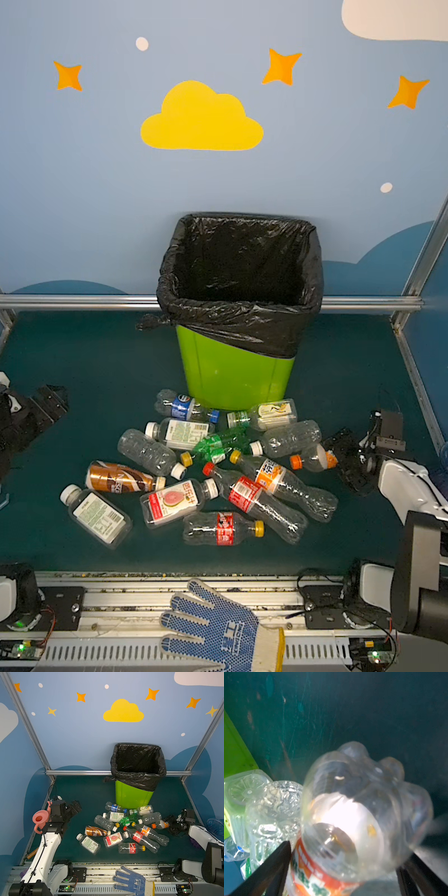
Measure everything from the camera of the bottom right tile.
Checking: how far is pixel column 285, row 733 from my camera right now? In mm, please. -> 141
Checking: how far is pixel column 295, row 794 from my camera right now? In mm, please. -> 131
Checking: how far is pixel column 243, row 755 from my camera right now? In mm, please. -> 198
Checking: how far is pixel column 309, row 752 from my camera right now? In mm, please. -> 129
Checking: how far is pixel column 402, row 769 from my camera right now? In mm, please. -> 83
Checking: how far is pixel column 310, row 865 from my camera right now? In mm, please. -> 79
